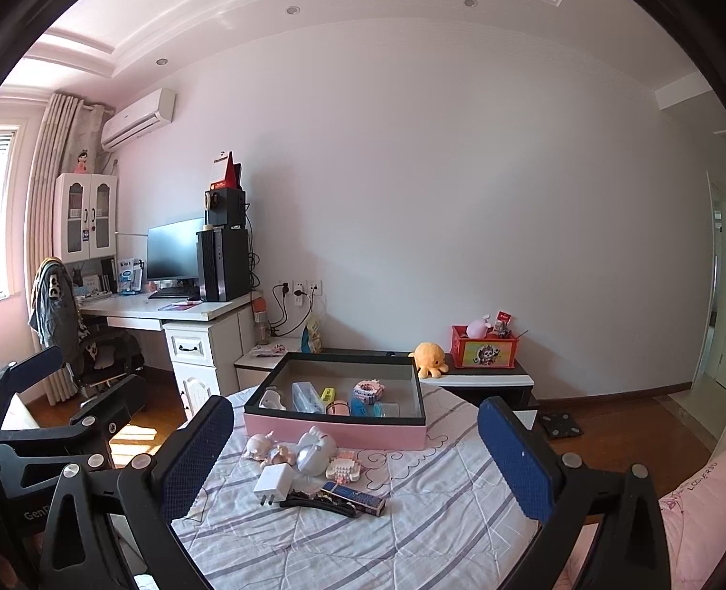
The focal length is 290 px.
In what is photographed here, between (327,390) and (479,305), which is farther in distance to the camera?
(479,305)

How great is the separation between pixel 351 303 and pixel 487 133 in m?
1.269

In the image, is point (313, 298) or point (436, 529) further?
point (313, 298)

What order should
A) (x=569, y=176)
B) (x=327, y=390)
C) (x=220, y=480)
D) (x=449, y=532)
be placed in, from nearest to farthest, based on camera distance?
(x=449, y=532) < (x=220, y=480) < (x=327, y=390) < (x=569, y=176)

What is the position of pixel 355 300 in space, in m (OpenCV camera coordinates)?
(-0.039, 0.033, 1.613)

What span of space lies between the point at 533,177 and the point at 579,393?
1.432m

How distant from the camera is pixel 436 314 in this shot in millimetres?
1572

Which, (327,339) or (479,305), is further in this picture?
(327,339)

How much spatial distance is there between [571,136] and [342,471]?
2063 millimetres

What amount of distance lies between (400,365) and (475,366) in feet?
3.046

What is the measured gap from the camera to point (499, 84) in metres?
1.299

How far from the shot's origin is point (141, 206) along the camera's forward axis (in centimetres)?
171.1

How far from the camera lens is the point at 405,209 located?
59.34 inches

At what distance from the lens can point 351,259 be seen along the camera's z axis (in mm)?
1581

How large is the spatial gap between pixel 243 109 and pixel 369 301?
1493mm

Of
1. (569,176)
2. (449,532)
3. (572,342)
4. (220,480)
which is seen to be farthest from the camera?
(572,342)

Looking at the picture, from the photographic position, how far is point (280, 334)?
5.499 ft

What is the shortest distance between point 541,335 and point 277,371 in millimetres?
1567

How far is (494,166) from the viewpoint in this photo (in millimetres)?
1406

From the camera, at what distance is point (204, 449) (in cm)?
7.6

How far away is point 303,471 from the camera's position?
12.80 inches

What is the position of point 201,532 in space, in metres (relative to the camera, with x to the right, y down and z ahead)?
(-0.179, 0.261, 0.206)

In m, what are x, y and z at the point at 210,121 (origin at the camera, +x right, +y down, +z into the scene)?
(-1.023, -1.215, 1.547)
